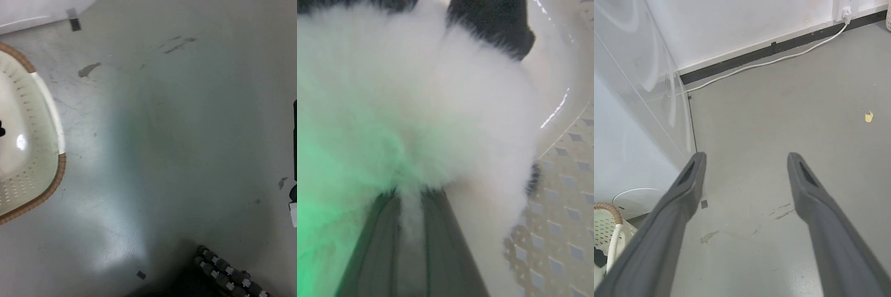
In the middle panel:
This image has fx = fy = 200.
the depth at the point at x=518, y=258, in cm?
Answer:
11.8
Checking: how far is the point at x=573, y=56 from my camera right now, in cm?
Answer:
13.7
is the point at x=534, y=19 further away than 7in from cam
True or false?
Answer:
false
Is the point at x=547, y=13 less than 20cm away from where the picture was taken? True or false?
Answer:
true
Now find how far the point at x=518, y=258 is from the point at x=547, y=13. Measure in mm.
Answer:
144
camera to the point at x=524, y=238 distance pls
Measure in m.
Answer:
0.122
